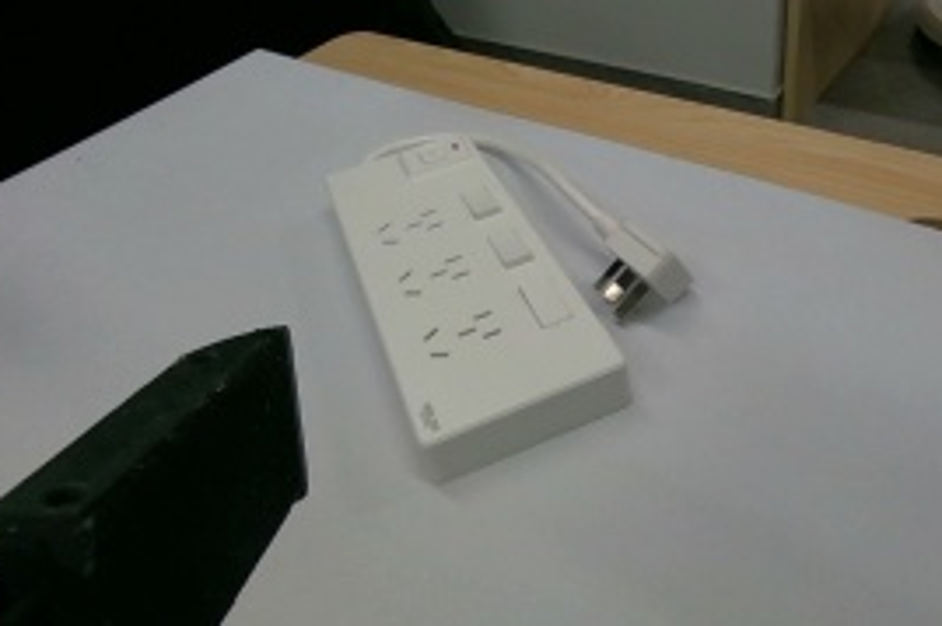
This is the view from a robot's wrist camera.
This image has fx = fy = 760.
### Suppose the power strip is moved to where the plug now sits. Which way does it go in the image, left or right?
right

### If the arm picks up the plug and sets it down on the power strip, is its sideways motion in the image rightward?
no

